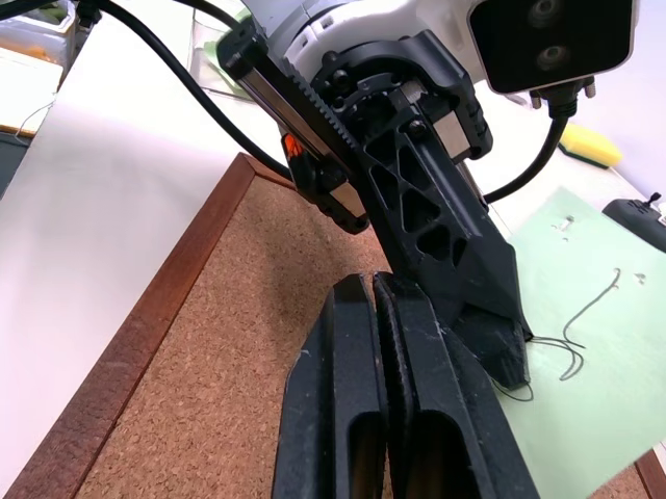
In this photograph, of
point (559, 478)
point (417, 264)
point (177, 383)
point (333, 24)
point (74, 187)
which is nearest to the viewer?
point (559, 478)

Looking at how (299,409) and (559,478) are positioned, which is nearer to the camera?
(299,409)

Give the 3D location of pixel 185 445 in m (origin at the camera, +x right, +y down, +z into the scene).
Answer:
(-0.049, 0.069, 0.142)

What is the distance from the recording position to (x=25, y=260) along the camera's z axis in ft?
0.594

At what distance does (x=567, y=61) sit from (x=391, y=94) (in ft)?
0.181

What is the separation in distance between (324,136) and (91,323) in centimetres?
12.7

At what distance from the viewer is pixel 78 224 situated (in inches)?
8.08

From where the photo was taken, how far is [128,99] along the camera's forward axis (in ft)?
1.002

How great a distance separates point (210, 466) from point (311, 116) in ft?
0.396

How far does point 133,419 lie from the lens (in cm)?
14.1

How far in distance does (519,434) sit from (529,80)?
10.7 cm

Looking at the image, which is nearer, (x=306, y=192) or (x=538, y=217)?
(x=538, y=217)

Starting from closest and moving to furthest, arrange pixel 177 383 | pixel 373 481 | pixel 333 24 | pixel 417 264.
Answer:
pixel 373 481 < pixel 417 264 < pixel 333 24 < pixel 177 383

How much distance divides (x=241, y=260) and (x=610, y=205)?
1.444 ft

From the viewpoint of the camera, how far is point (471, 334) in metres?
0.097

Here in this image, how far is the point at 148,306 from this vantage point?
176 mm

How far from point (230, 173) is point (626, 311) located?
22.7cm

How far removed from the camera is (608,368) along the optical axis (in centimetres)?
8.8

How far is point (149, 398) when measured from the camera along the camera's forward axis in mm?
148

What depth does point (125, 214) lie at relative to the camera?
22.0cm

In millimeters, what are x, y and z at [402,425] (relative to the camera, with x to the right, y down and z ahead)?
(11, 27, 62)

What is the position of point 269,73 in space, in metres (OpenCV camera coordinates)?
(-0.014, -0.043, 0.098)

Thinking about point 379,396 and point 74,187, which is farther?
point 74,187
